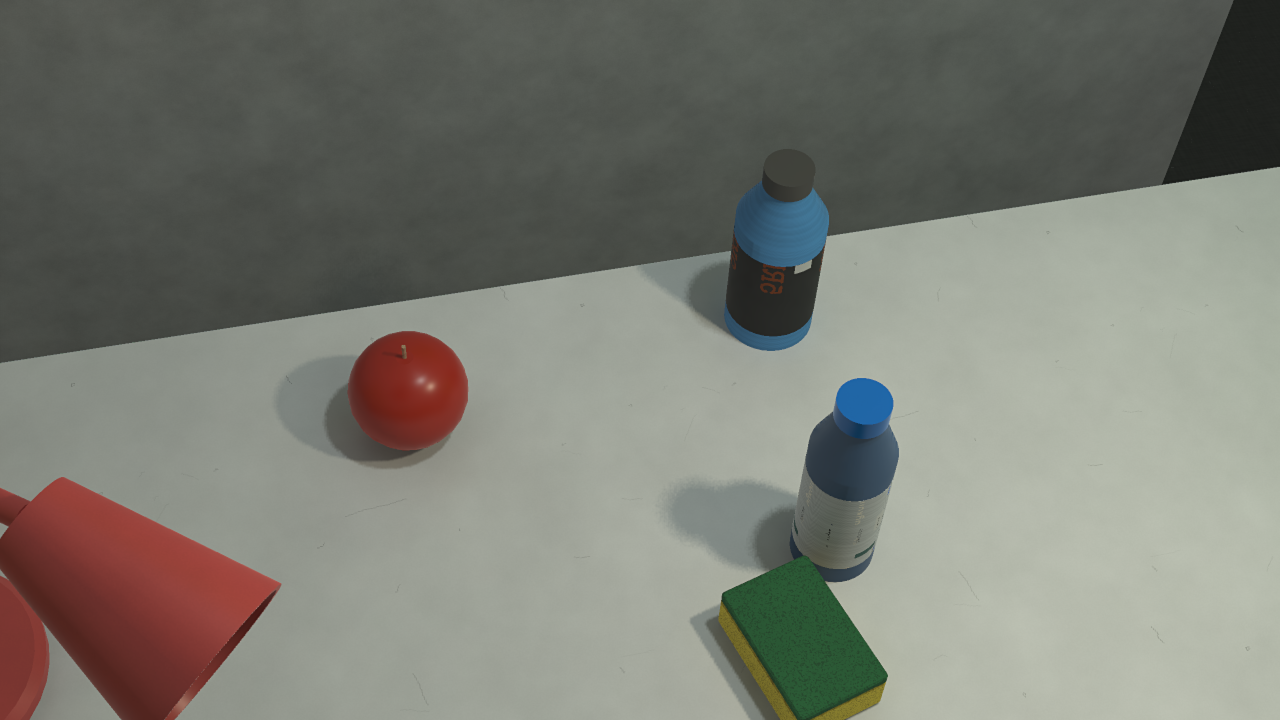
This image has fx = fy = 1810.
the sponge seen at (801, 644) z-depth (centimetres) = 98.3
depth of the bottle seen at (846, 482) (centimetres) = 96.2
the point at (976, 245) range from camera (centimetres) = 120.2
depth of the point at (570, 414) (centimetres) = 110.7
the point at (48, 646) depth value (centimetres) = 99.3
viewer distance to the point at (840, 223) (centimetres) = 176.8
